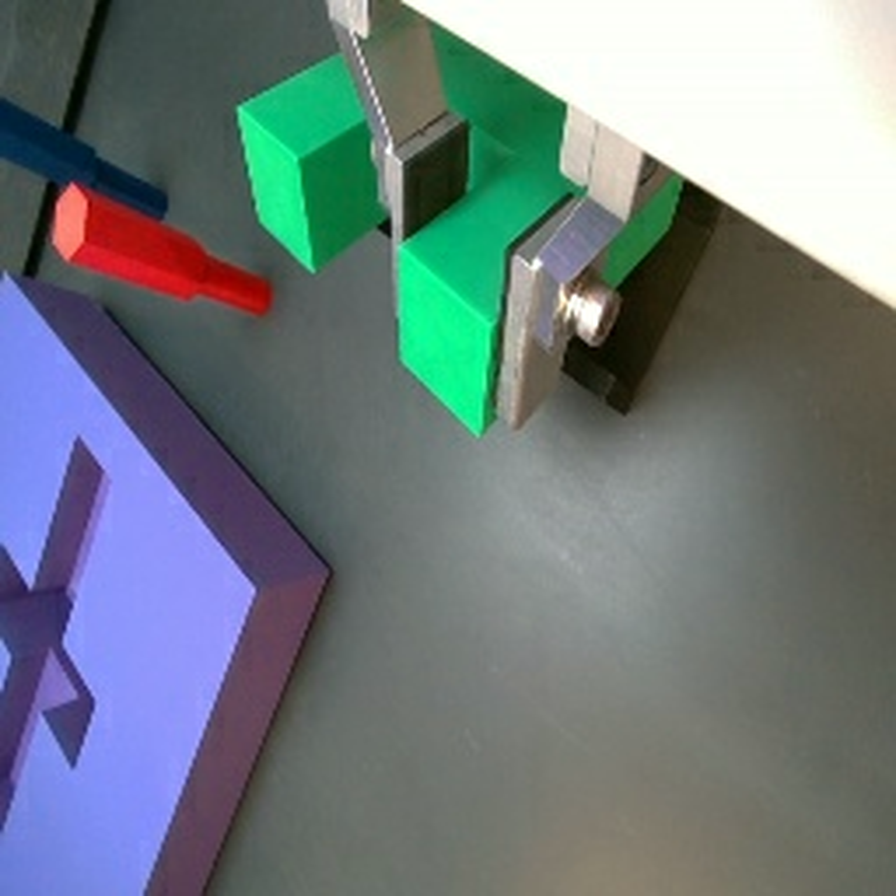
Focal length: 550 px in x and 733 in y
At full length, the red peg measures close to 0.095 m.
